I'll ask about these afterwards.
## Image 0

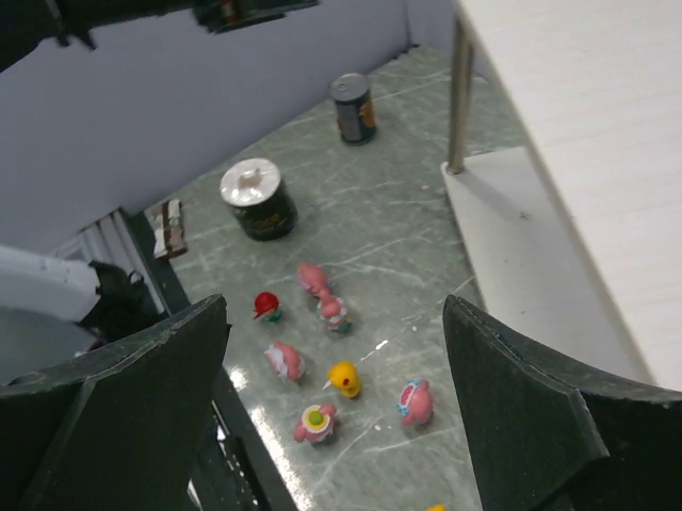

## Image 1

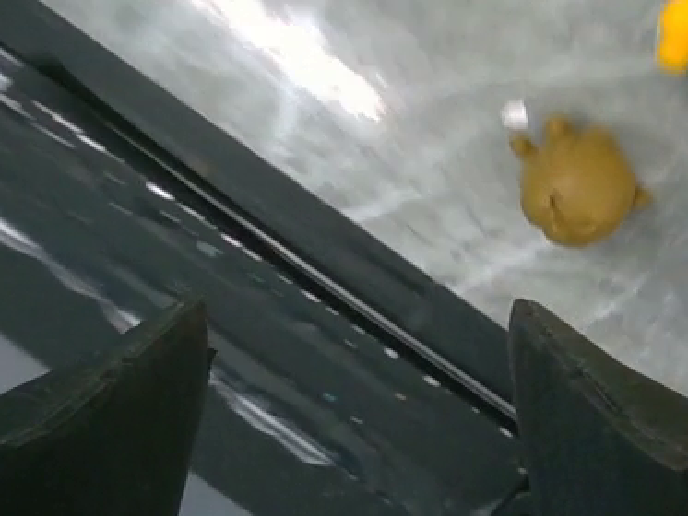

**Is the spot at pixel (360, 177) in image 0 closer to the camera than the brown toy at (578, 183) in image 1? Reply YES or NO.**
NO

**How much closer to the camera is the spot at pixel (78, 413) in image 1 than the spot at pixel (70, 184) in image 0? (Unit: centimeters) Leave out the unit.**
64.5

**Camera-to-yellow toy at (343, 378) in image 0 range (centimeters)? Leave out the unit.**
52.0

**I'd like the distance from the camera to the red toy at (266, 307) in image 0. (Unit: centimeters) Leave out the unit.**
60.1

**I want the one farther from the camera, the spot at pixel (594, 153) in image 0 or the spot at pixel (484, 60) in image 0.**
spot at pixel (484, 60) in image 0

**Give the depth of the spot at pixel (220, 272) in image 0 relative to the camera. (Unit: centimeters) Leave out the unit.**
70.6

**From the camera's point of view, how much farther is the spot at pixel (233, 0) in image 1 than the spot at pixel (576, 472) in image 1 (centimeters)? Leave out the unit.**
19.0

